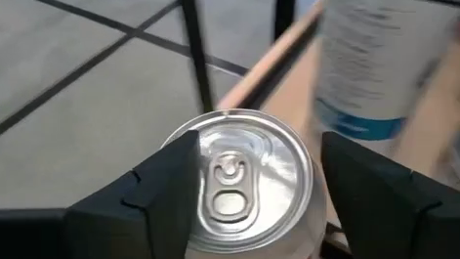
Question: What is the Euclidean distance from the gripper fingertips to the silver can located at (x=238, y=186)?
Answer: About 17 mm from the silver can located at (x=238, y=186).

